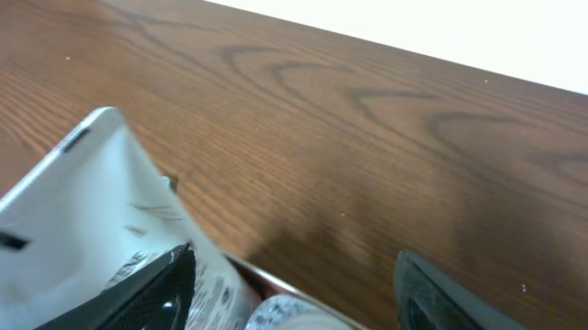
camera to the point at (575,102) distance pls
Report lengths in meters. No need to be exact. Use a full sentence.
The photo places the point at (575,102) at a depth of 0.31 meters.
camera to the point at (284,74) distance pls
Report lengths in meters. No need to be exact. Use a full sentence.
The photo places the point at (284,74) at a depth of 0.38 meters.
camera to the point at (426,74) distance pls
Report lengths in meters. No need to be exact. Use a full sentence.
The photo places the point at (426,74) at a depth of 0.35 meters.
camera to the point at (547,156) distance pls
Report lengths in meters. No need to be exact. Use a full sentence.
The photo places the point at (547,156) at a depth of 0.28 meters.
